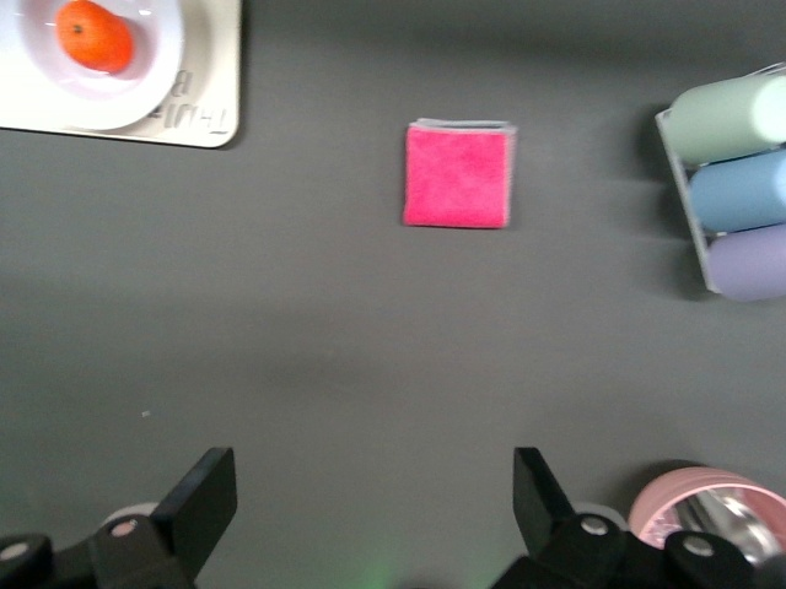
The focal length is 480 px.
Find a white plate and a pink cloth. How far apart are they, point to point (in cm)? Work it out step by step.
White plate: pixel (100, 101), depth ≈ 57.3 cm
Pink cloth: pixel (459, 162), depth ≈ 54.7 cm
Offset in the image plane ≈ 44.2 cm
Depth offset = 57.3 − 54.7 = 2.6 cm
Distance = √(offset in the image plane² + depth offset²) = √(44.2² + 2.6²) = 44.3 cm
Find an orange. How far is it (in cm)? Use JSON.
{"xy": [93, 36], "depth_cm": 50.5}
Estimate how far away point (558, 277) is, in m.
0.59
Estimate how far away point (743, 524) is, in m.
0.59
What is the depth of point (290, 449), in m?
0.66
